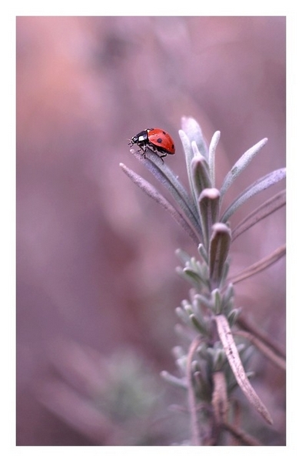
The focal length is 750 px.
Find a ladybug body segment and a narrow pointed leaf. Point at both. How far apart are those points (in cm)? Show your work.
Ladybug body segment: pixel (154, 142), depth ≈ 12.8 cm
Narrow pointed leaf: pixel (239, 366), depth ≈ 11.3 cm
Offset in the image plane ≈ 3.8 cm
Depth offset = 12.8 - 11.3 = 1.5 cm
Distance = sqrt(offset in the image plane^2 + depth offset^2) = sqrt(3.8^2 + 1.5^2) = 4.1 cm
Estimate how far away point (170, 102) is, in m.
0.183
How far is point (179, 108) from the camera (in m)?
0.181
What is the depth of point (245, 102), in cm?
19.1
